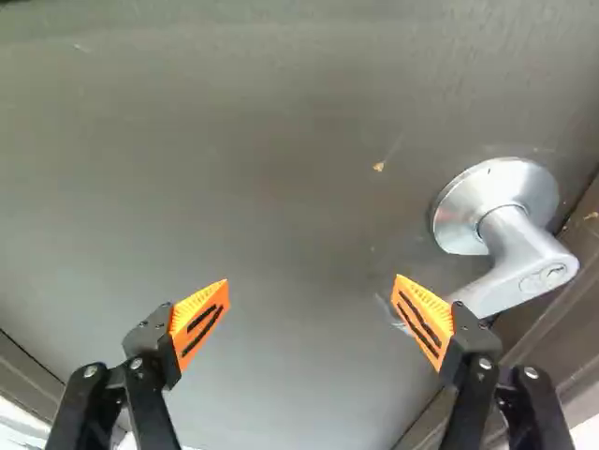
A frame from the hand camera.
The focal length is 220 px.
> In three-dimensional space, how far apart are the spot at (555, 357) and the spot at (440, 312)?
155 millimetres
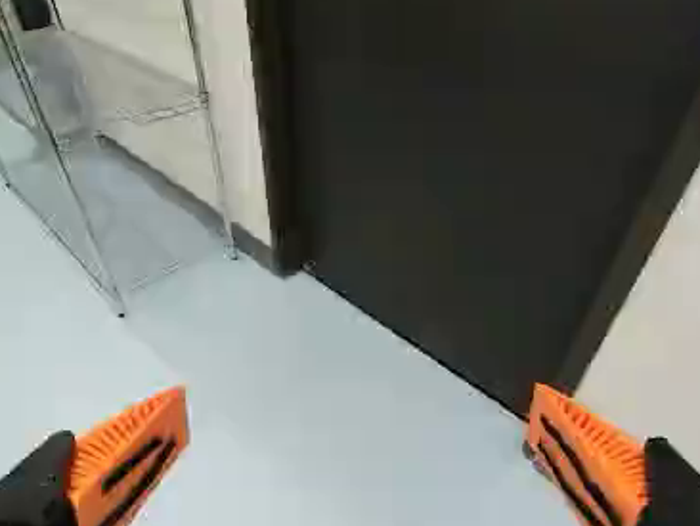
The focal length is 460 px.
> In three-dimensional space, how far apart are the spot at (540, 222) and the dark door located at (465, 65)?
313 millimetres
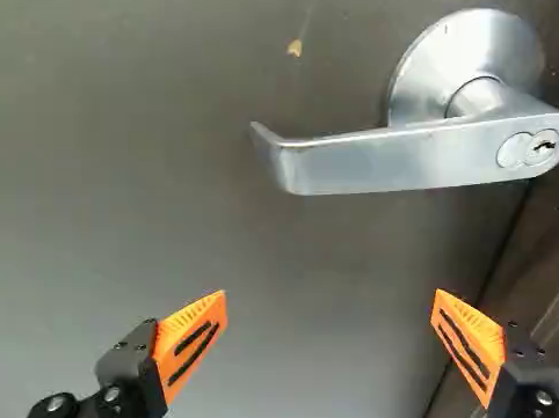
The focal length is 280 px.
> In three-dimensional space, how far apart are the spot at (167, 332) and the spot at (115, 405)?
38 millimetres
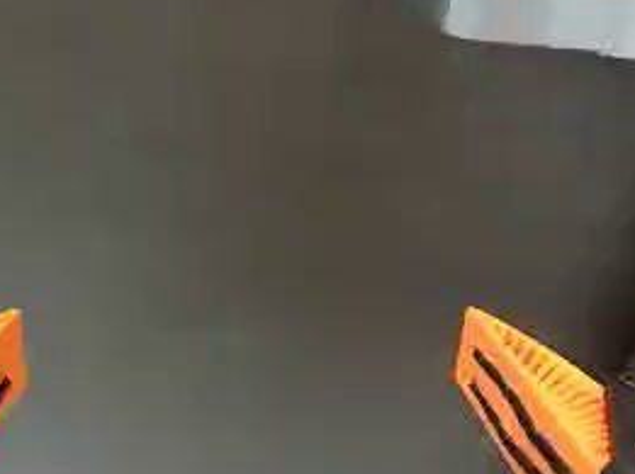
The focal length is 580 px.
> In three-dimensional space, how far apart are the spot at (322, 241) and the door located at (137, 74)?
154 millimetres
